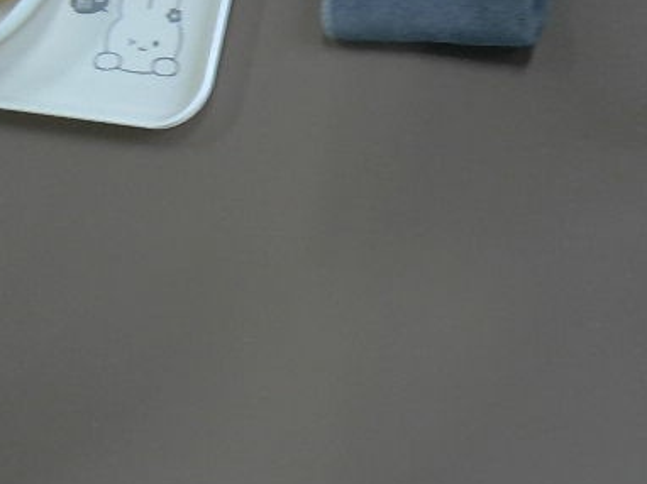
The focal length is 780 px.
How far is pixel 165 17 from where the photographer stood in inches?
19.81

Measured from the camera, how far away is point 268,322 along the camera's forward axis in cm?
44.3

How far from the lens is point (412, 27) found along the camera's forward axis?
0.44 m

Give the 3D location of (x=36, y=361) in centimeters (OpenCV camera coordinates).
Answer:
(-17.1, 7.2, 48.9)

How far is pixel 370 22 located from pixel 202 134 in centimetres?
12.0

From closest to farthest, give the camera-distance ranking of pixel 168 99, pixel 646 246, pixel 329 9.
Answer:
pixel 646 246, pixel 329 9, pixel 168 99

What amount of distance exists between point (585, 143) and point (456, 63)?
8.5cm

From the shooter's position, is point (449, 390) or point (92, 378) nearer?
point (449, 390)

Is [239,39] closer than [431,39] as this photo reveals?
No

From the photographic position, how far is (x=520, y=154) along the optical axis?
41.2 centimetres

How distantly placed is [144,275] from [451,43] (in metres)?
0.22

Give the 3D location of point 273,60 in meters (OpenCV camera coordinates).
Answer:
(-0.029, -0.108, 0.473)

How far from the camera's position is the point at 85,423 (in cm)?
47.0

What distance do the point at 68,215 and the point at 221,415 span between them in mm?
161

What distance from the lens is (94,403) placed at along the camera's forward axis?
47.0 cm

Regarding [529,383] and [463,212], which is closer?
[529,383]

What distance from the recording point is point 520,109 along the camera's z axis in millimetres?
416

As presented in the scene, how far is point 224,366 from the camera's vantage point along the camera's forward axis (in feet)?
1.47

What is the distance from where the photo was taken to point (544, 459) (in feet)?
1.24

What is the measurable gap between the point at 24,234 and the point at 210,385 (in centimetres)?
16.0

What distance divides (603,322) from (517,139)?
4.24 inches

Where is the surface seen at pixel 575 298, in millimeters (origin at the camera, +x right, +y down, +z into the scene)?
(128, 29, 388)

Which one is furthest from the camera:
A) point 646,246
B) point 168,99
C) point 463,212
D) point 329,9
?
point 168,99
